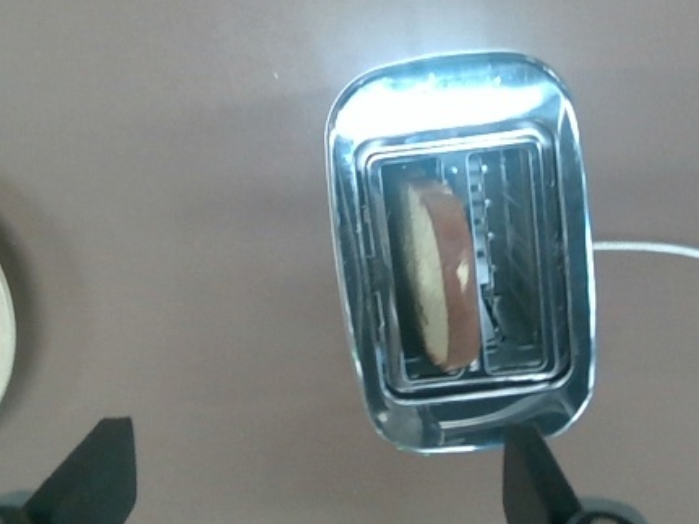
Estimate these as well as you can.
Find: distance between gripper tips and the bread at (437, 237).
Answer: Looks like 17.6cm.
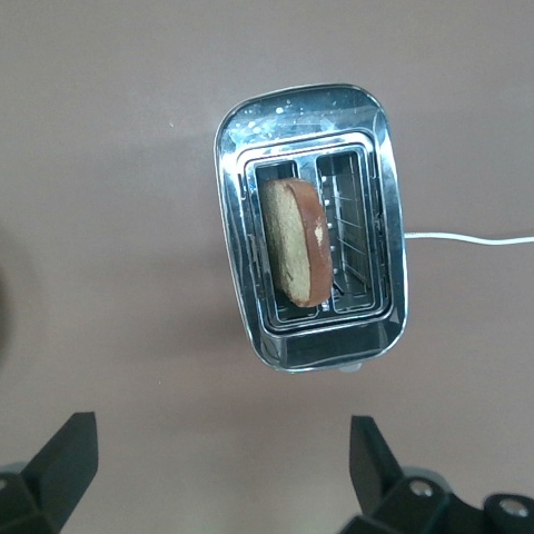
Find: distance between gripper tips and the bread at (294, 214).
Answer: Looks like 19.4cm.
